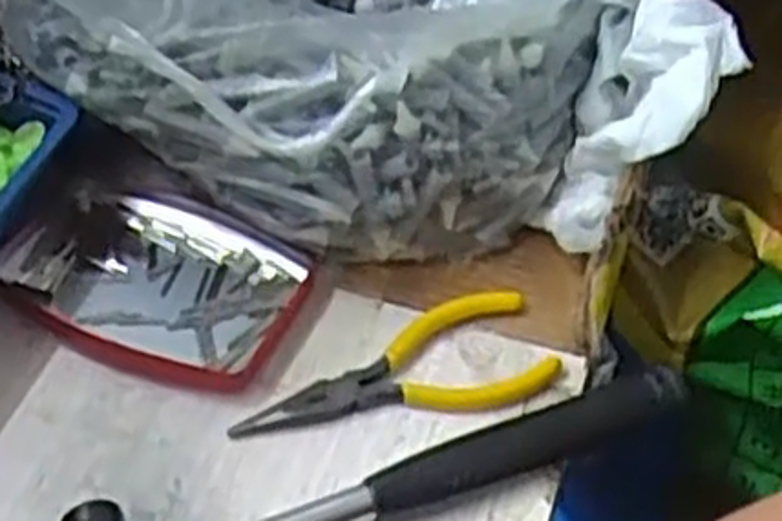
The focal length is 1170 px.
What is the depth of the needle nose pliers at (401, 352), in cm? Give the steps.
Edge pixels: (228, 430), (562, 375)
Actual size across the line of sight ≈ 13.1 cm
Apparent size = sqrt((562 - 228)^2 + (430 - 375)^2) = 338 px
Depth = focal length * actual size / apparent size = 1170 * 13.1 / 338 = 45.3 cm
